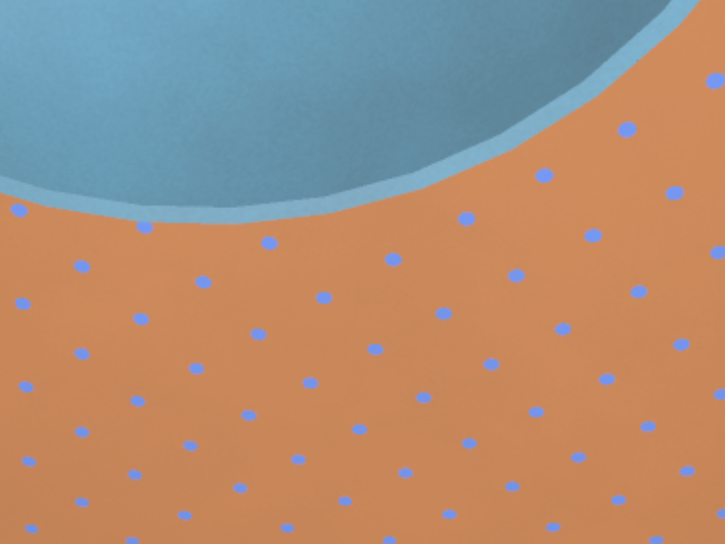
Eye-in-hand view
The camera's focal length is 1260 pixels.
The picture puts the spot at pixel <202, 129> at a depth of 18.7 centimeters.
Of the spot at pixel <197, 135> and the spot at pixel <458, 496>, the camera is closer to the spot at pixel <197, 135>.
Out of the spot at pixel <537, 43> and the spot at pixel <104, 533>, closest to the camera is the spot at pixel <537, 43>.
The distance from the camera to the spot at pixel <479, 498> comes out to 29.0 centimeters.
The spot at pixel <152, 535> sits 30.4 centimeters from the camera.
